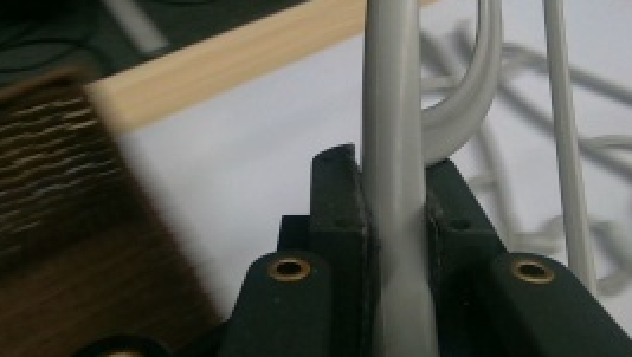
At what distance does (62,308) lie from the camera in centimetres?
32.7

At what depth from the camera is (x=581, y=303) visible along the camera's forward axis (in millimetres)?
67

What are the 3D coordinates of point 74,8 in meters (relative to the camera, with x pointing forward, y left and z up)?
(1.542, 0.729, 0.516)

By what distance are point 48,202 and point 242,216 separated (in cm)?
12.9

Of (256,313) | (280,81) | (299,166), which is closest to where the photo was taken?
(256,313)

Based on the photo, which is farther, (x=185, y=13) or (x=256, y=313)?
(x=185, y=13)

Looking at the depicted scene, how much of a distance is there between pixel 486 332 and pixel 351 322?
0.82 inches

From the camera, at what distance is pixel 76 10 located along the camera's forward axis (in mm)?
1537

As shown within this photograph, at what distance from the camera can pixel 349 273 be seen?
81mm

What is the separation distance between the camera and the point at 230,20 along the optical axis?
154.7 cm

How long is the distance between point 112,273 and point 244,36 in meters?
0.289

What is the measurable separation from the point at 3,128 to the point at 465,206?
0.292 metres

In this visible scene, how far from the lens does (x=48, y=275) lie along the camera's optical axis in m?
0.339

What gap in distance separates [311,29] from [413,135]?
1.551 feet

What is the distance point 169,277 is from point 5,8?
59.60 inches

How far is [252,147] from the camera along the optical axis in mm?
421

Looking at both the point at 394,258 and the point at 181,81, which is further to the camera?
the point at 181,81

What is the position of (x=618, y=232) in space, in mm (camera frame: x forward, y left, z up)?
(377, -227, -41)

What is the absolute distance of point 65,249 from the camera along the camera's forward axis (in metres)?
0.351

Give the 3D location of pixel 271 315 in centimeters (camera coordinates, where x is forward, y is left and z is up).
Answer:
(6.5, 0.6, -1.7)

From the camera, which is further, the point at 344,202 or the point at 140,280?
the point at 140,280

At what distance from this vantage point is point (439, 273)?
0.081 meters

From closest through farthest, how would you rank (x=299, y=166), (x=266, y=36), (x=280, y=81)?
(x=299, y=166) < (x=280, y=81) < (x=266, y=36)
